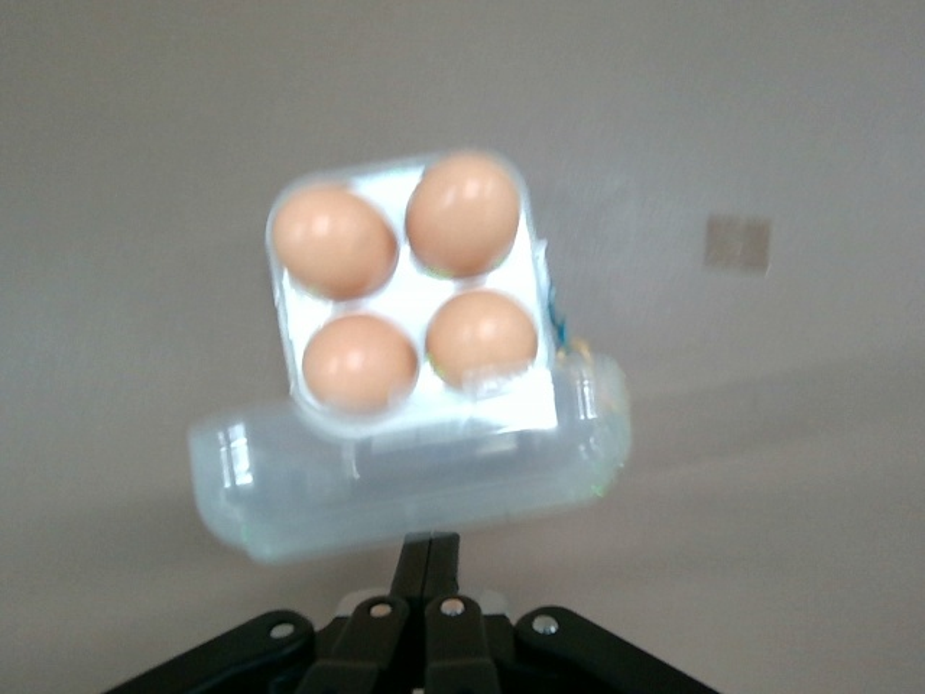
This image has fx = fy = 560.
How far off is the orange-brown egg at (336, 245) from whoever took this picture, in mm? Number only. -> 191
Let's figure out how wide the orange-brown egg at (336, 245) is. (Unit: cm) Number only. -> 4
